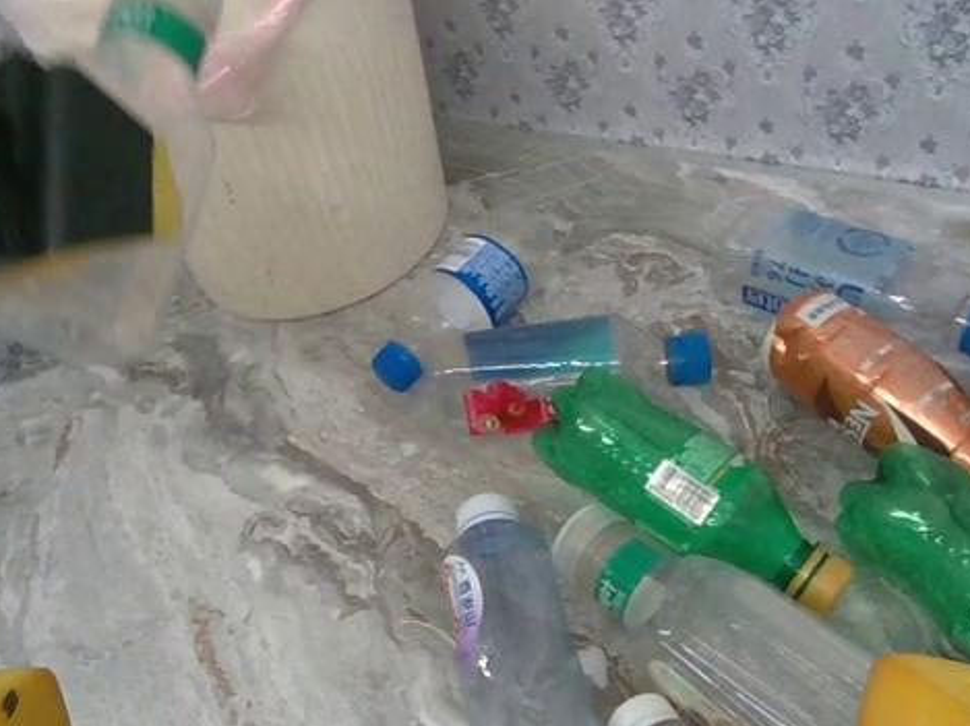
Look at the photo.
For the gripper to distance itself from the orange bottle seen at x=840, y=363, does it need to move left or right?
left
Advancing 40 centimetres: do the gripper fingertips pass the orange bottle?
Yes.
